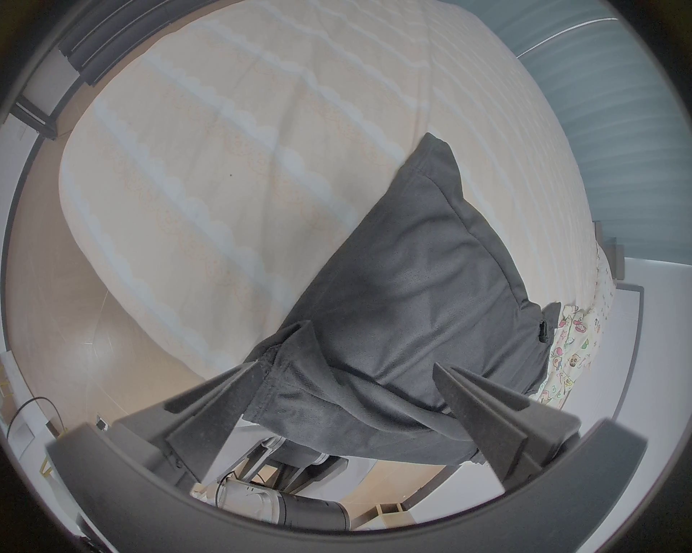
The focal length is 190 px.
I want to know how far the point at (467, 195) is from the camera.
about 17.5 cm
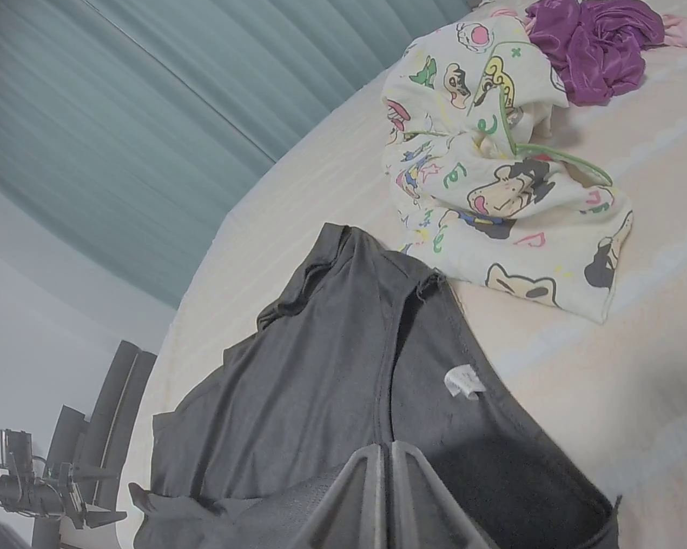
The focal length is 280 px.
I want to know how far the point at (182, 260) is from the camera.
about 206.7 cm
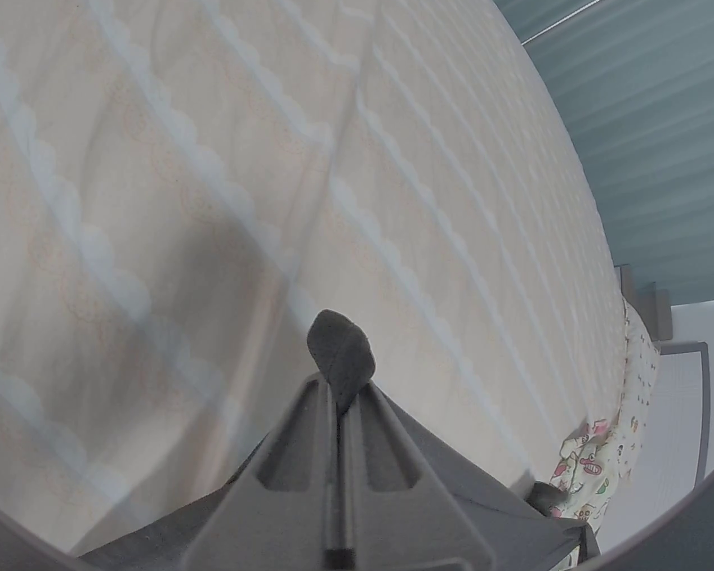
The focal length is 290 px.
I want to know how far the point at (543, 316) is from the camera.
about 41.2 cm
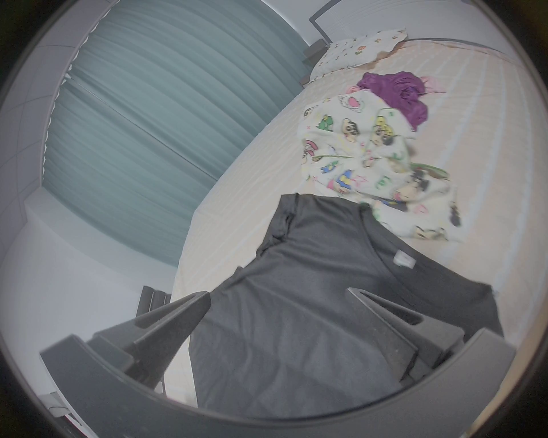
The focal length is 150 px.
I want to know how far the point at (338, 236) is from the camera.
about 21.2 cm
